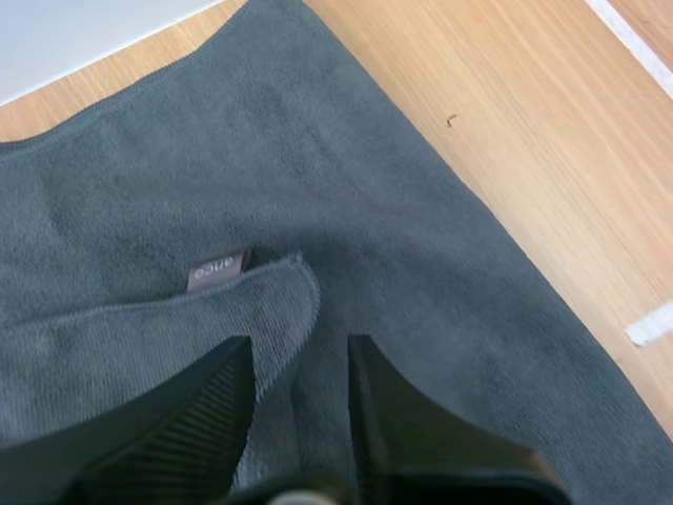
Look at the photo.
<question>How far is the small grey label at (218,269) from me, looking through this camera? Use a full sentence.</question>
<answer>The distance from the camera to the small grey label at (218,269) is 8.6 inches.</answer>
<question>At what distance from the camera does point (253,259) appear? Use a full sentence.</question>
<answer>The camera sees point (253,259) at a depth of 8.6 inches.</answer>
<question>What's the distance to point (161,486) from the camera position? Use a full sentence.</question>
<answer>The z-distance from the camera to point (161,486) is 2.8 inches.</answer>
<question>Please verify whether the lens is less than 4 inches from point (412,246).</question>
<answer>nope</answer>
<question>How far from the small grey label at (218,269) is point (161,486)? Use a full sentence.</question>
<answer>The small grey label at (218,269) lies at a distance from point (161,486) of about 6.0 inches.</answer>
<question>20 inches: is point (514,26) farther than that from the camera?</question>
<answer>nope</answer>
